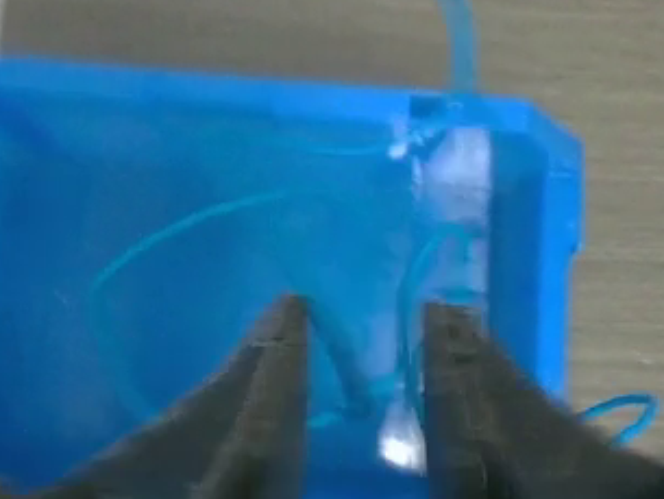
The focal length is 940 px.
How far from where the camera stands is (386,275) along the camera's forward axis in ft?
1.29

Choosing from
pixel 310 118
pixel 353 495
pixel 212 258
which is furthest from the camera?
pixel 212 258

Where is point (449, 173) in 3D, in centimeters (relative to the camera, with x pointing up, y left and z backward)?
(3.0, -4.7, -37.1)

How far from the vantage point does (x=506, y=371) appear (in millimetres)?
108

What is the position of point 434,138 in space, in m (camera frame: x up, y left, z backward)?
(0.037, -0.034, -0.308)

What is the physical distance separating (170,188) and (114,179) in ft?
0.07

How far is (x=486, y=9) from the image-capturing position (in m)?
0.41

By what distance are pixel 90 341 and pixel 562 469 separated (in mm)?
328

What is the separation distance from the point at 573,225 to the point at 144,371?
0.18m

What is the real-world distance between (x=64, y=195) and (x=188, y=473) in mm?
325

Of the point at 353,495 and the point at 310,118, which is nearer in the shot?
the point at 310,118

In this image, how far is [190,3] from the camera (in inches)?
15.81

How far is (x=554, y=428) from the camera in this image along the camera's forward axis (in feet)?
0.30

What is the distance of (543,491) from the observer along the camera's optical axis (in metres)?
0.07

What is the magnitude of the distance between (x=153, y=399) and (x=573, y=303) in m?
0.18

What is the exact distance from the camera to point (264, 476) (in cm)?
10.0

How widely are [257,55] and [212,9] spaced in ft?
0.09

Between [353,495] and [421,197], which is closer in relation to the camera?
[353,495]

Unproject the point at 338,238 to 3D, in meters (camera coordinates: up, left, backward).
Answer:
(0.005, -0.003, -0.392)

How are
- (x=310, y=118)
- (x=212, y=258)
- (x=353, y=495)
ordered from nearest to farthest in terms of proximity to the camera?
(x=310, y=118) < (x=353, y=495) < (x=212, y=258)

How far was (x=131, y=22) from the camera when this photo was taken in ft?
1.31

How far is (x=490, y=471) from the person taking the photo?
8.0 cm
